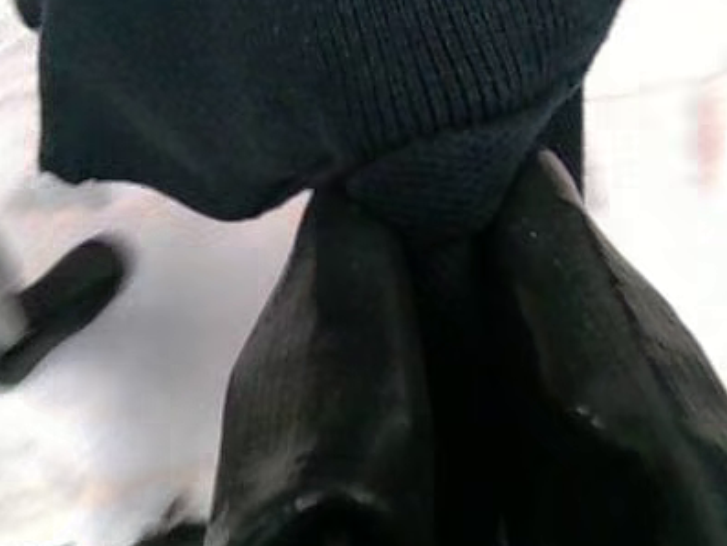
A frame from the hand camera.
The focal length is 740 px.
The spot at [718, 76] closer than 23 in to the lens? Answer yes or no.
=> No
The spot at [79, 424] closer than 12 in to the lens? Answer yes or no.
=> No
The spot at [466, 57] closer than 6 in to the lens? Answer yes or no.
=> Yes
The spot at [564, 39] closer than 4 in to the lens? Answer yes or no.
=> Yes
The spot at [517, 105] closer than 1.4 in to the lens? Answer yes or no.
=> No
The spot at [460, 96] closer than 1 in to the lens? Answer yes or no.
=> No
